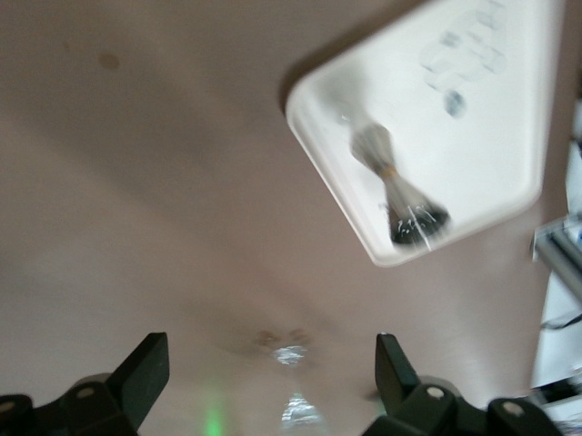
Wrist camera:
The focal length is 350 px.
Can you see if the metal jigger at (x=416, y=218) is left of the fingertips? No.
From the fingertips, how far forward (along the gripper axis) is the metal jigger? 3.9in.
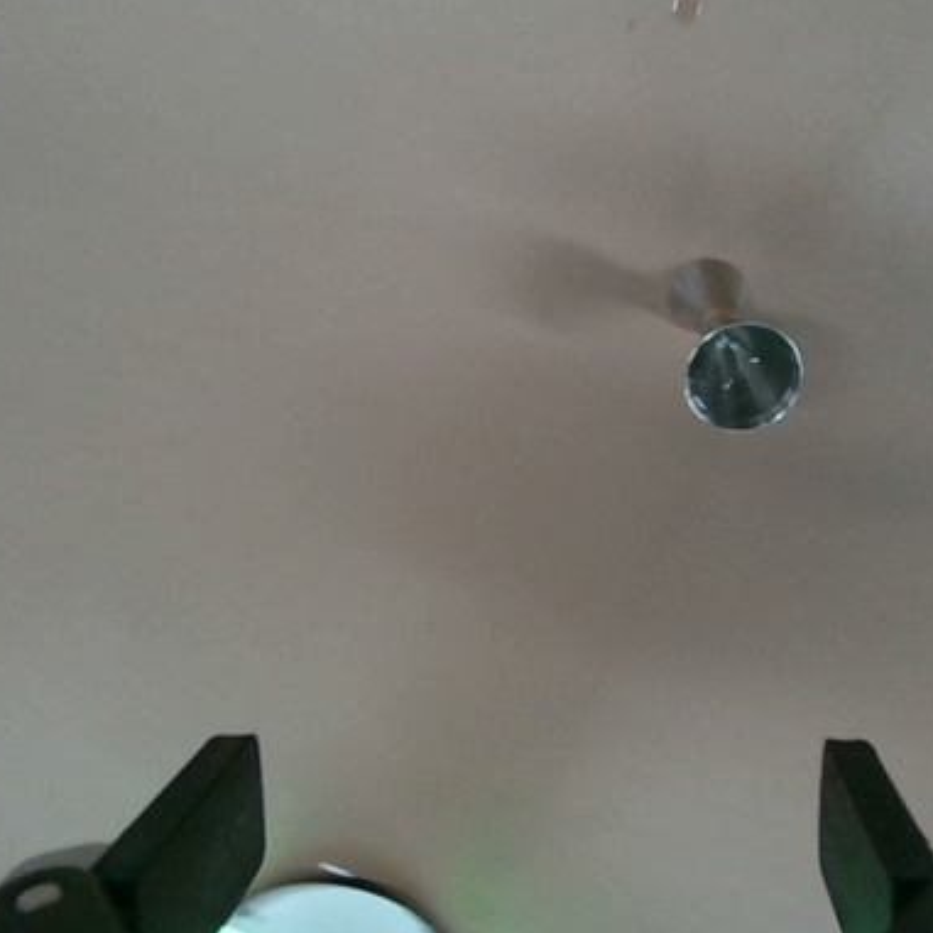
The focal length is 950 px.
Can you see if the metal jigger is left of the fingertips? No.
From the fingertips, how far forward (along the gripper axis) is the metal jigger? 8.9in.
